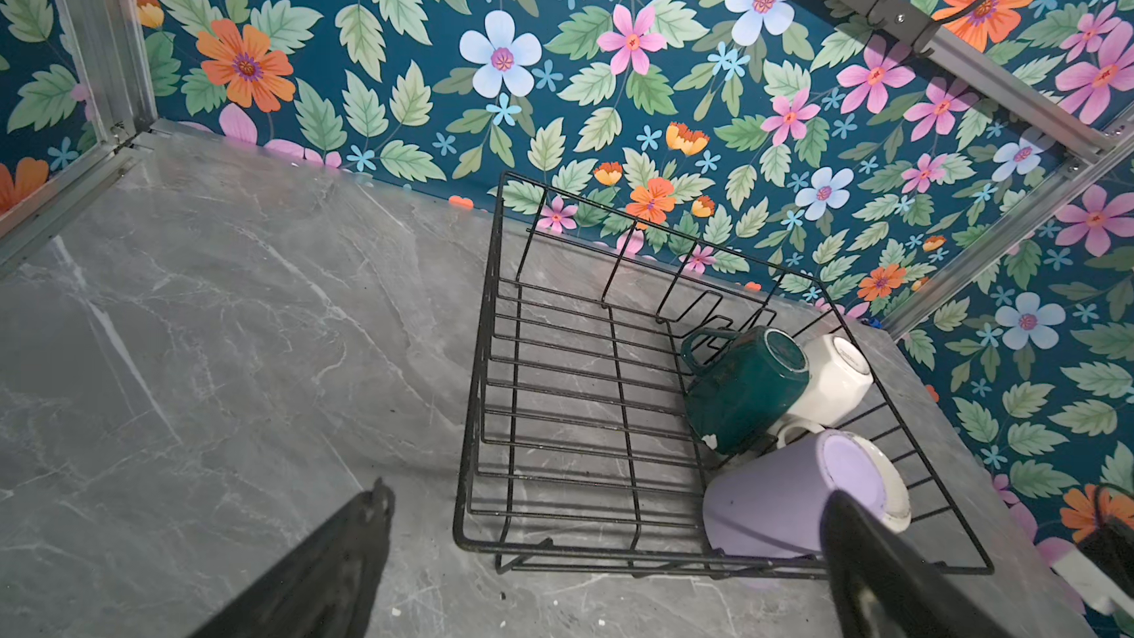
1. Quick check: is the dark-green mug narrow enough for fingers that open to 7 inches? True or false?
true
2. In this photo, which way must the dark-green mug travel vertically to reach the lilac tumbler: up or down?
down
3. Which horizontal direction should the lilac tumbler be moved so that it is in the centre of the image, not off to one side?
left
